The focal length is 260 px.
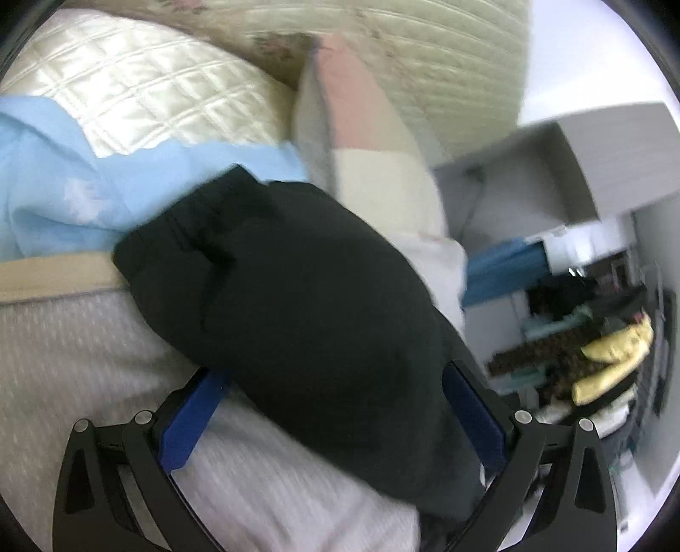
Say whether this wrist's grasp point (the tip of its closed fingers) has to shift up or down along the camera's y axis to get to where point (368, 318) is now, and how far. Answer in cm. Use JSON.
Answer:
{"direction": "up", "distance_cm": 2.1}

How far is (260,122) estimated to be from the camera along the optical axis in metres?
0.224

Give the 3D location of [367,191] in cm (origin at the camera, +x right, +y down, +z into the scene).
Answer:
(3.3, -9.5, 25.1)

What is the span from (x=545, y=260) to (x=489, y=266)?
504mm

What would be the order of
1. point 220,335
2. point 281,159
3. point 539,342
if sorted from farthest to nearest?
1. point 539,342
2. point 281,159
3. point 220,335

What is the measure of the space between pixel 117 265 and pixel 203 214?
48mm

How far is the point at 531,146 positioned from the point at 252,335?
1.443 m

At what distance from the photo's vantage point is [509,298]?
6.132ft

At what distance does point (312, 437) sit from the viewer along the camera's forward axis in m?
0.099

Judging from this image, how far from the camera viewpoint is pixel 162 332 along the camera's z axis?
88mm

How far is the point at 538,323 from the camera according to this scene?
4.868 feet

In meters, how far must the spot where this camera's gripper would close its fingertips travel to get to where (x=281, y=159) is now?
0.197

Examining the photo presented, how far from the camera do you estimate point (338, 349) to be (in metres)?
0.101

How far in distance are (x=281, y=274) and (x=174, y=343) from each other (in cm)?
5.2

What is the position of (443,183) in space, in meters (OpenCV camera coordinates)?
(0.578, -0.545, 1.247)

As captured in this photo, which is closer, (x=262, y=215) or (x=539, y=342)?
(x=262, y=215)

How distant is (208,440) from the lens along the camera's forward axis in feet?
0.266

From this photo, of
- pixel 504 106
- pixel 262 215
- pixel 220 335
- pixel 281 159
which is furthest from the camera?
pixel 504 106

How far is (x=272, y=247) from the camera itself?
0.107 metres

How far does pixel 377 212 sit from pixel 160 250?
0.212 m

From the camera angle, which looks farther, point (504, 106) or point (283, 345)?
point (504, 106)

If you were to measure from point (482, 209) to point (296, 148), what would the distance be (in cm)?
124.6

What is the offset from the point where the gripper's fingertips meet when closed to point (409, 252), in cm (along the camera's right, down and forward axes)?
(8.4, -7.3, 15.8)

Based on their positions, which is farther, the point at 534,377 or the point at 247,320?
the point at 534,377

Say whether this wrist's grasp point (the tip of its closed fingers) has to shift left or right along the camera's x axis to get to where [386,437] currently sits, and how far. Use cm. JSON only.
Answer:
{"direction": "right", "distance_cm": 2.3}

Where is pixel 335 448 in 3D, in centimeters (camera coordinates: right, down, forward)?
(0.0, 7.0, 9.8)

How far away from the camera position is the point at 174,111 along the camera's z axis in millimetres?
134
